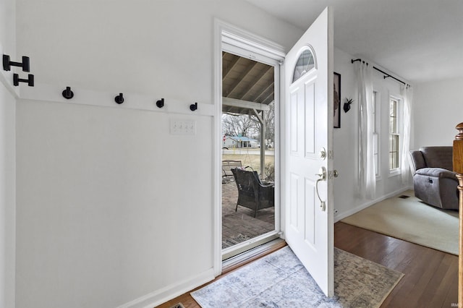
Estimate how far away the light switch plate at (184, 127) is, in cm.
164.3
